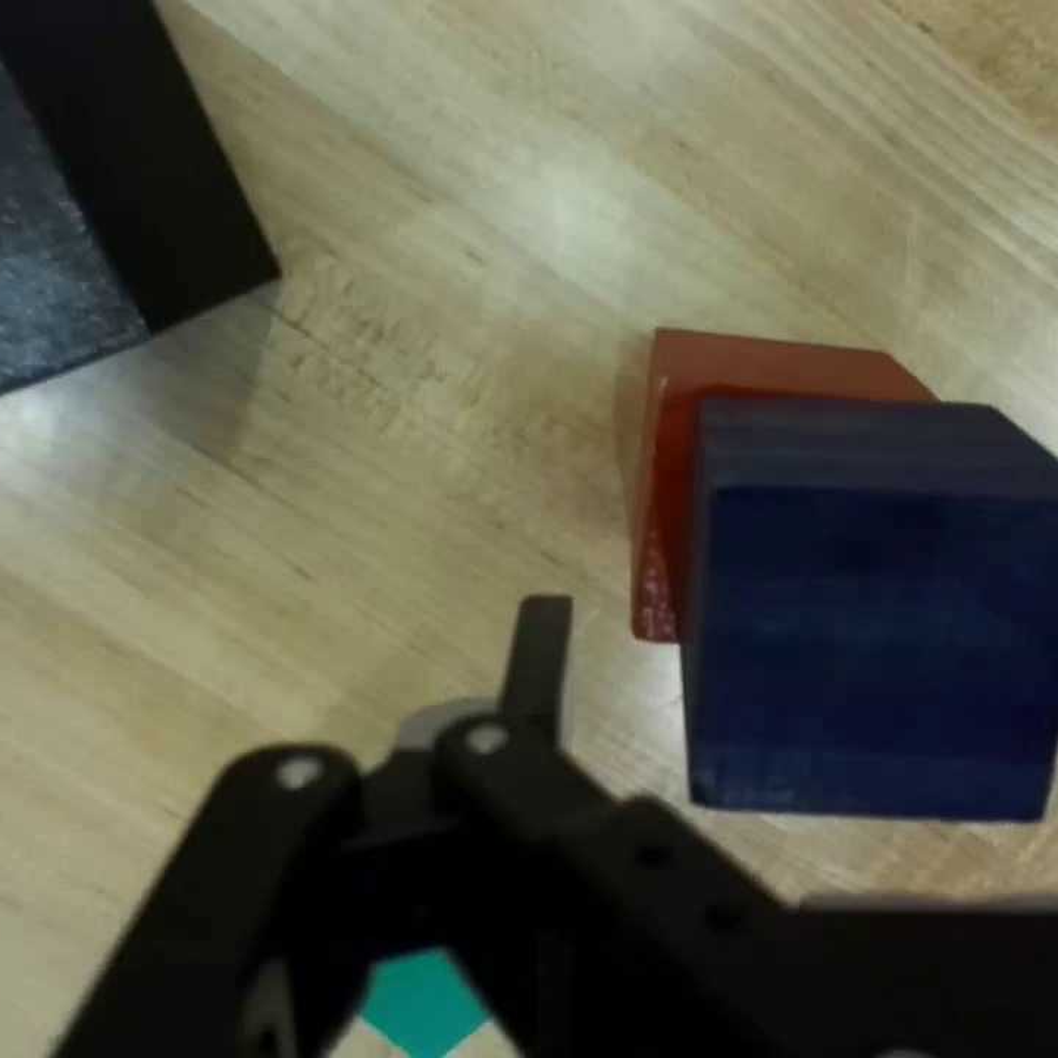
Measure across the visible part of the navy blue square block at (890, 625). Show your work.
True size ≈ 6.4 cm
Edges: (881, 814), (901, 403)
Apparent size = √((901 − 881)² + (814 − 403)²) = 411 px
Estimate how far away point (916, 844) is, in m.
0.270
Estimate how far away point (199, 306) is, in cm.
17.9
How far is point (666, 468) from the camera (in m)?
0.180
